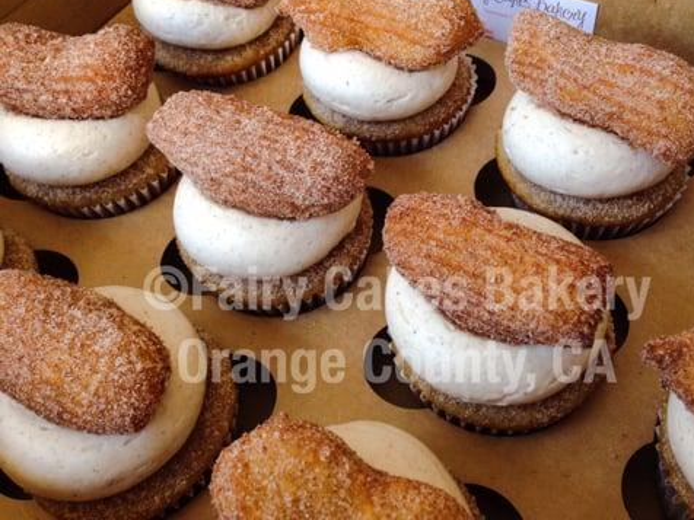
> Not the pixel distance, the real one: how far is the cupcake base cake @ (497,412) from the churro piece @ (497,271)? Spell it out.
Two inches
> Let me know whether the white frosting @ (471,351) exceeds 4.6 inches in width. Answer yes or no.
No
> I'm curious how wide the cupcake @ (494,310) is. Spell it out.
Three inches
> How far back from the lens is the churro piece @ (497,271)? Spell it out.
Fifteen inches
